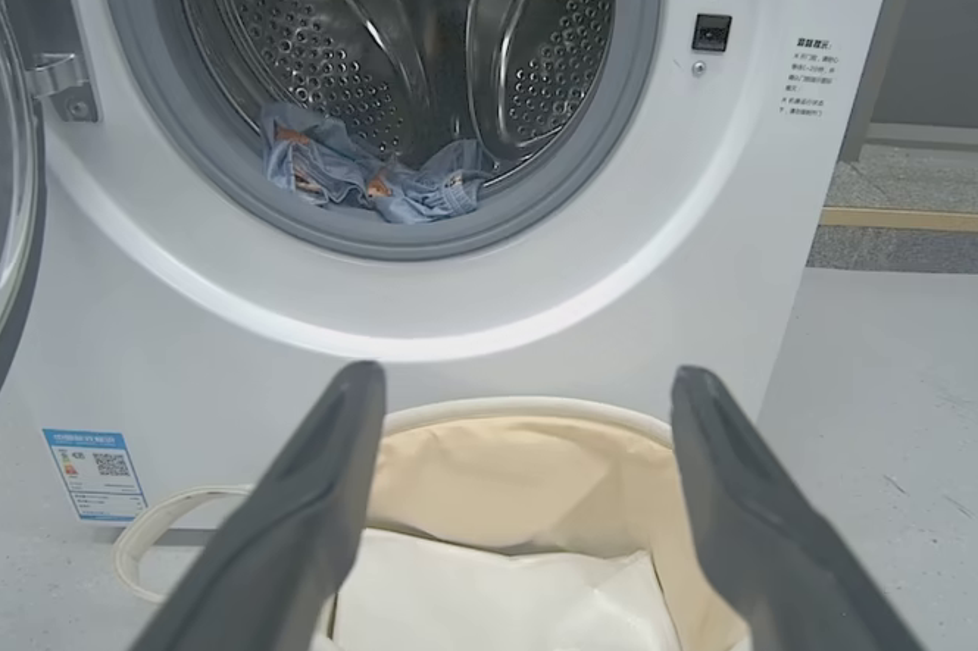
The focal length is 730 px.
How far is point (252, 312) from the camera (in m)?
0.56
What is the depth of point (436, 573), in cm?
58.2
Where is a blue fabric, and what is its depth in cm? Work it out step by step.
Pixel: (322, 166)
Edge pixels: (267, 148), (479, 190)
Apparent size = √((479 − 267)² + (190 − 148)²) = 216 px
Actual size ≈ 16.5 cm
Distance from the camera = focal length × actual size / apparent size = 730 × 16.5 / 216 = 55.8 cm
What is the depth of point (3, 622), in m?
0.62
